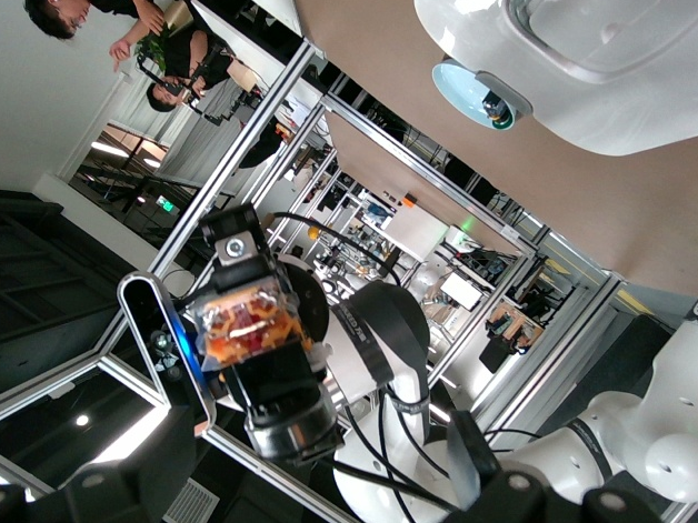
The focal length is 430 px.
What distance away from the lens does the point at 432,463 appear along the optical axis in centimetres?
54.5

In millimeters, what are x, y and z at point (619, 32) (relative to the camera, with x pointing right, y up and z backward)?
(162, 137, -253)

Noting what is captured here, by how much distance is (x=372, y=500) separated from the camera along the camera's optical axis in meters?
0.569

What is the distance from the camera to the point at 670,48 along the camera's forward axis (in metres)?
0.240

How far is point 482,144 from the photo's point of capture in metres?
1.043

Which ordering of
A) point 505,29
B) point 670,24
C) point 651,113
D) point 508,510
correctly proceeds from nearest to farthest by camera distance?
point 508,510
point 670,24
point 651,113
point 505,29

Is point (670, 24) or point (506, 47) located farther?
point (506, 47)

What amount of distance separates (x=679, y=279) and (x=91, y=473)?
1.208 meters

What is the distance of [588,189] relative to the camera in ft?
2.852

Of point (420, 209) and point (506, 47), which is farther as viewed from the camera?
point (420, 209)

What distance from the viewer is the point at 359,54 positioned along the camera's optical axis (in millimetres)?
1030

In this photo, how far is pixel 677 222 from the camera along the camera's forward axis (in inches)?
29.50

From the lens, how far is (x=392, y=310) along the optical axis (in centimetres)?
41.9

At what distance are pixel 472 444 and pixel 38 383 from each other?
51.10 inches

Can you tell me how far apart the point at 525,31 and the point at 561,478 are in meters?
0.632

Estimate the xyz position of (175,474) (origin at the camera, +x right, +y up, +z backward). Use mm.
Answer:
(-54, -66, -133)

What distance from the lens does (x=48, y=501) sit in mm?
105

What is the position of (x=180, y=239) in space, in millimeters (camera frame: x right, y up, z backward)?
(-518, 69, -1327)

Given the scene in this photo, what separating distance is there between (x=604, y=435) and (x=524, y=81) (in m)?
0.596

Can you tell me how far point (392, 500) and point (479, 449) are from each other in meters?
0.516

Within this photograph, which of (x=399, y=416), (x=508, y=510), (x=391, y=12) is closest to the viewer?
(x=508, y=510)

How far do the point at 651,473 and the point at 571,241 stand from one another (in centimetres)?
82.0

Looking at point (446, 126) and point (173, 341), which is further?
point (446, 126)
